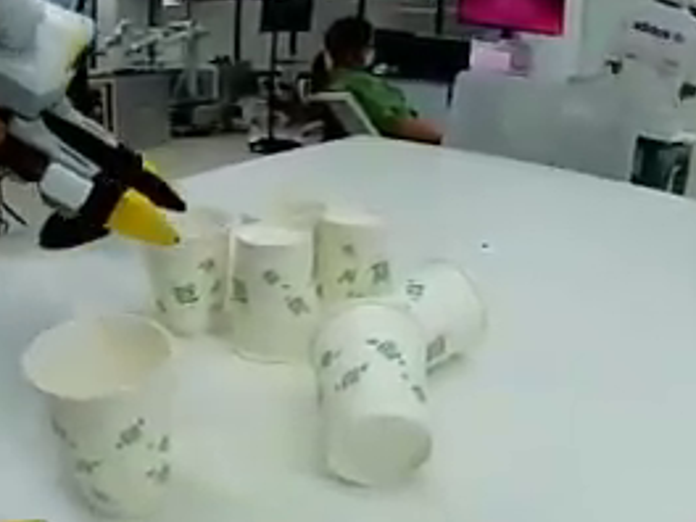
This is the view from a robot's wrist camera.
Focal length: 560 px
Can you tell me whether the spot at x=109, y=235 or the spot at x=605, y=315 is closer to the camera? spot at x=605, y=315
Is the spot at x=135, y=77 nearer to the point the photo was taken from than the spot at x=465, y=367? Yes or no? no
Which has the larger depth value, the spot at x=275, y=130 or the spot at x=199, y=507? spot at x=275, y=130
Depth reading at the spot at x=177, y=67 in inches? 199.8
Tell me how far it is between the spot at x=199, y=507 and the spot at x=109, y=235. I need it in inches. 17.8
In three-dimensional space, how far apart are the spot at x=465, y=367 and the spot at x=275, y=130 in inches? 191.3
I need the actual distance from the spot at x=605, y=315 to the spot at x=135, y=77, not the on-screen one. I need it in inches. 197.7
